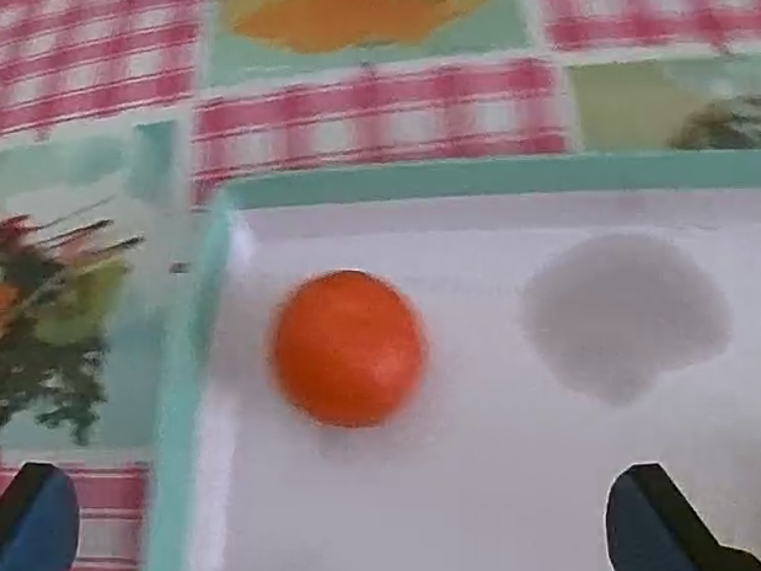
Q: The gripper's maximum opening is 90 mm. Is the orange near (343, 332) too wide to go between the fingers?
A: Nope.
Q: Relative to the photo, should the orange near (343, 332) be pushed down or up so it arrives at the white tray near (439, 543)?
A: Down.
